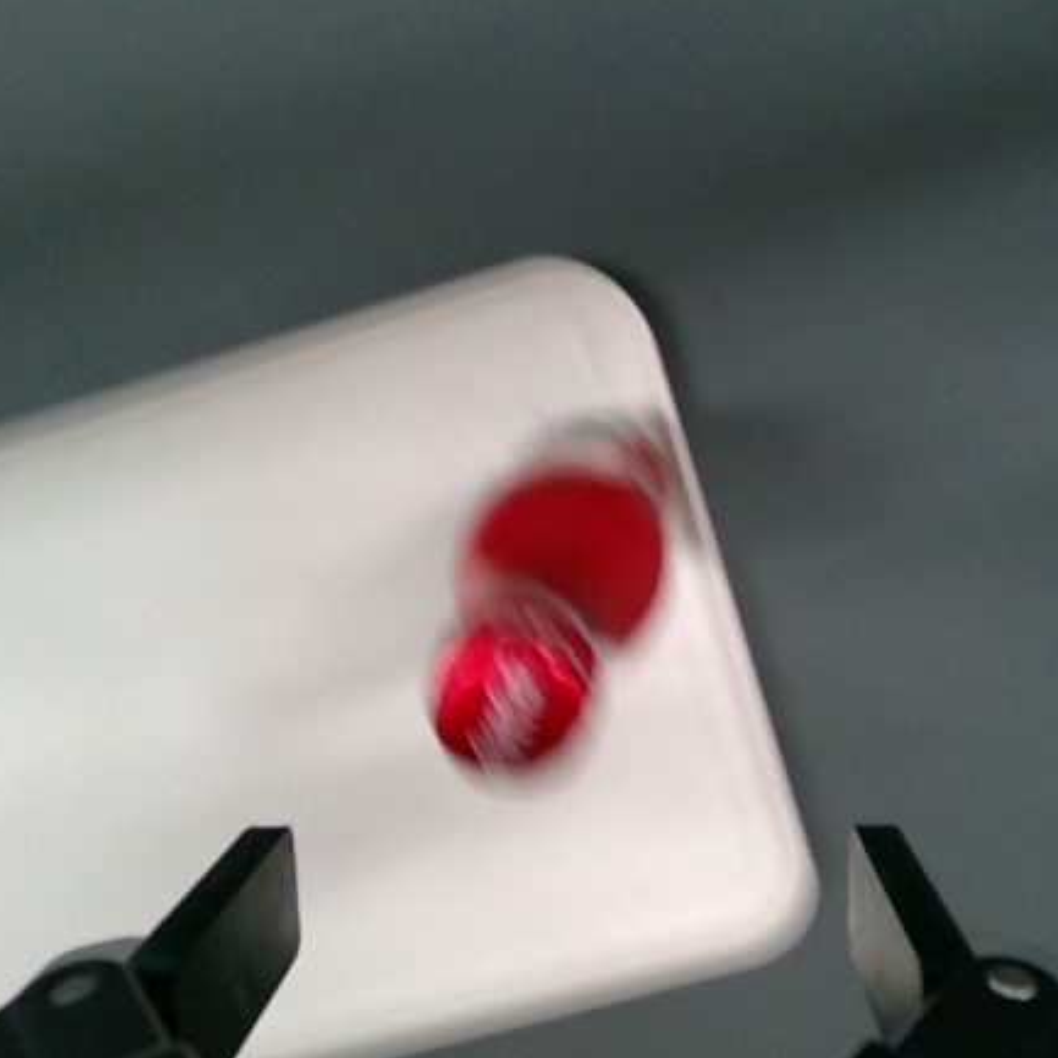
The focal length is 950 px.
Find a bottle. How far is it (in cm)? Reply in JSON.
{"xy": [558, 570], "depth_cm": 20.7}
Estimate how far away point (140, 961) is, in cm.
10.6
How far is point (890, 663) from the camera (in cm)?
34.3
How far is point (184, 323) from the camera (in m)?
0.317
